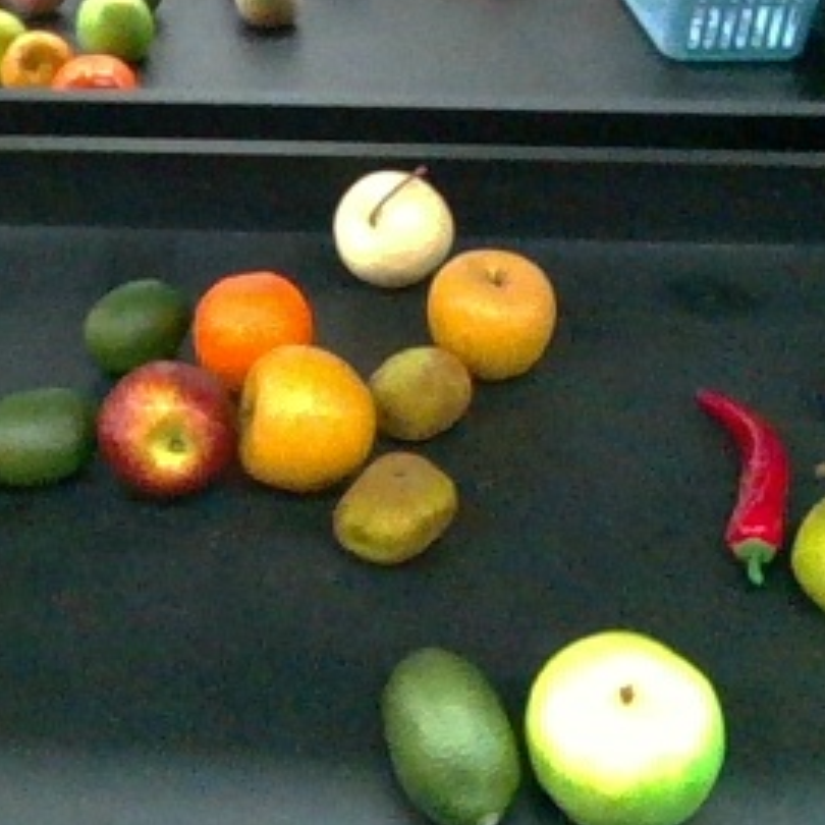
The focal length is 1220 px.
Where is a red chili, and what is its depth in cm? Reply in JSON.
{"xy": [756, 527], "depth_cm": 66.4}
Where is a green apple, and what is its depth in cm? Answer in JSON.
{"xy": [621, 719], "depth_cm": 51.2}
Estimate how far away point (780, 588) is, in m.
0.66
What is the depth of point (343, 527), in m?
0.67
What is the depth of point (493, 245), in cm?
99.5
